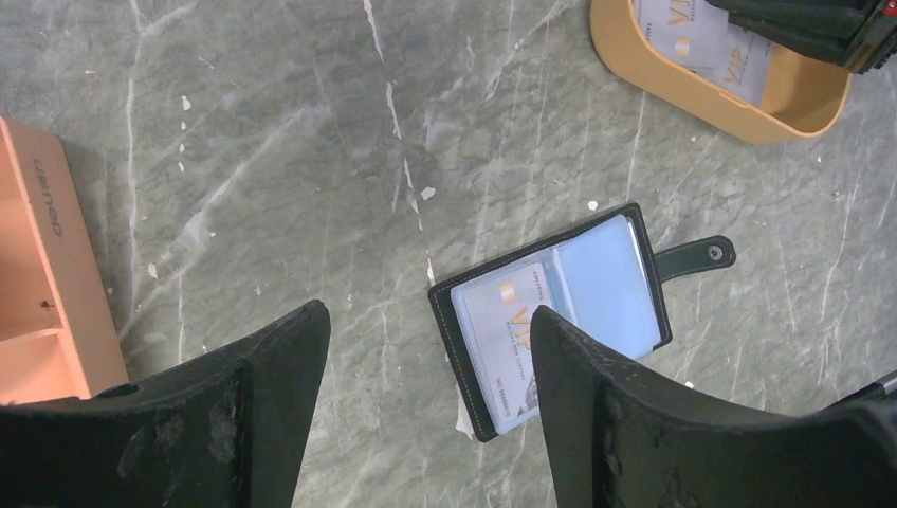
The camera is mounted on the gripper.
### What's the horizontal offset of the card holder at pixel x=589, y=272 from the tool tip in this view, in millimetres? Format: JSON Positive means right.
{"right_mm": 95}

### Going 60mm along the direction the fingers point: short of the card holder at pixel x=589, y=272 still? Format: JSON
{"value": true}

